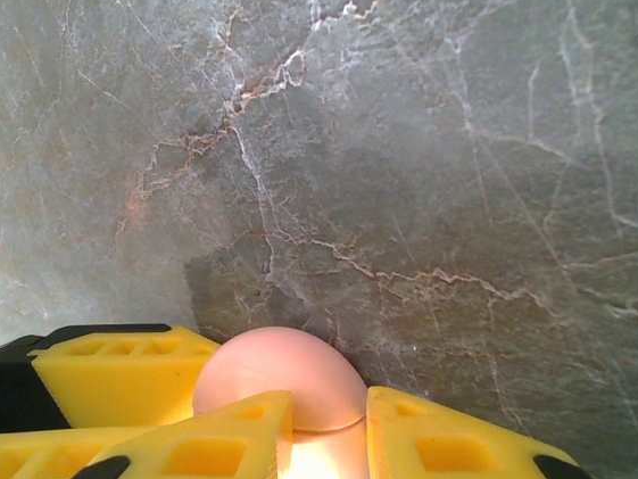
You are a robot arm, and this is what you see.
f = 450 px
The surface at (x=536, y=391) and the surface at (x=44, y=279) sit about 244 millimetres from each other.
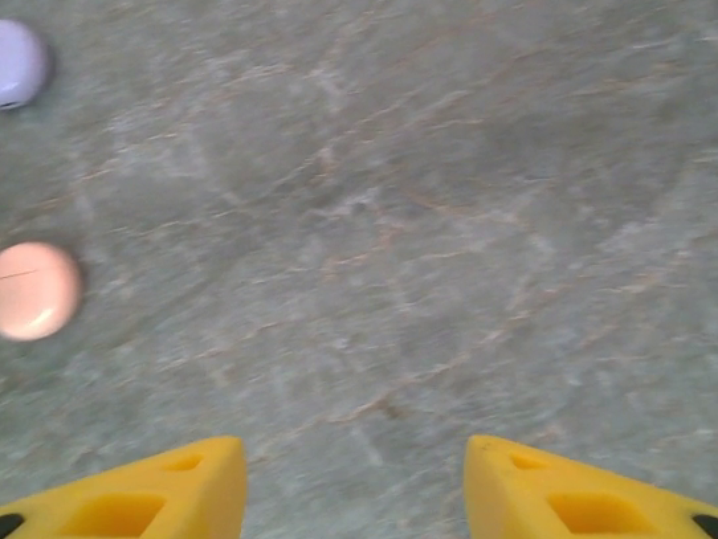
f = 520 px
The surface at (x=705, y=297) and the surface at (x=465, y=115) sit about 138 millimetres from each other.
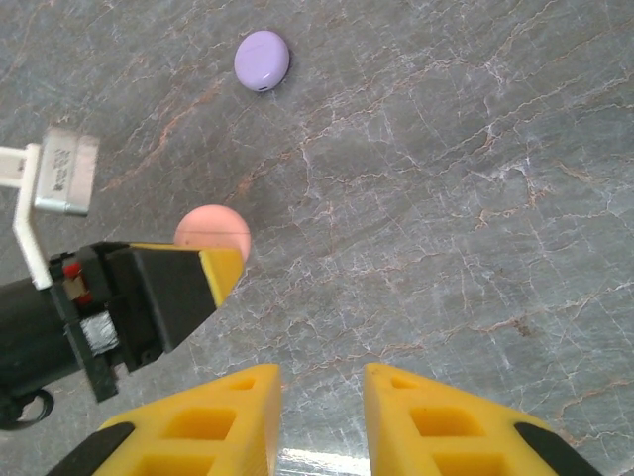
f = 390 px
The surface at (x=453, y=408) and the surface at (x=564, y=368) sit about 203 millimetres from each other.
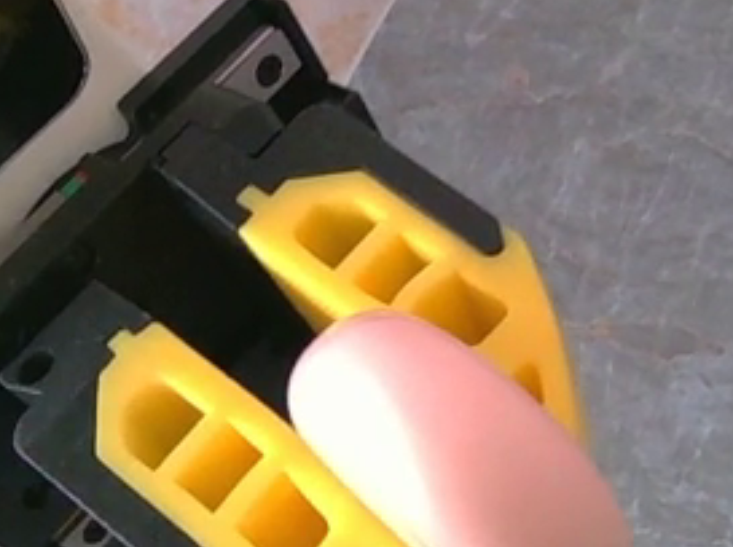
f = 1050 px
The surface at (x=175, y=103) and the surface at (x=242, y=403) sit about 64 millimetres from each other.
